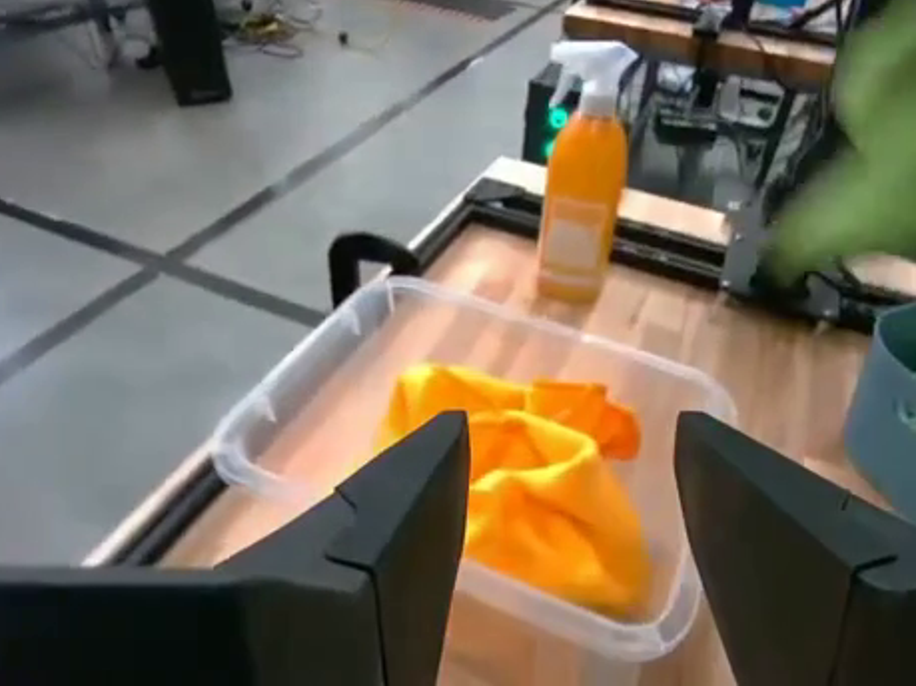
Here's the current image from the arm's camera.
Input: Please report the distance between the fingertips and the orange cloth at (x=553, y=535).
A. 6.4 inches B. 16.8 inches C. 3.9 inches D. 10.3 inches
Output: D. 10.3 inches
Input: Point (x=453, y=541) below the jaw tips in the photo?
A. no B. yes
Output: B. yes
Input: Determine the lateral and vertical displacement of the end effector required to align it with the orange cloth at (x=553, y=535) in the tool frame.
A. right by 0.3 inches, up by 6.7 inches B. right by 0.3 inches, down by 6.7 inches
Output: B. right by 0.3 inches, down by 6.7 inches
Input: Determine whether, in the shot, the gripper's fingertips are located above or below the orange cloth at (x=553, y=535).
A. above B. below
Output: A. above
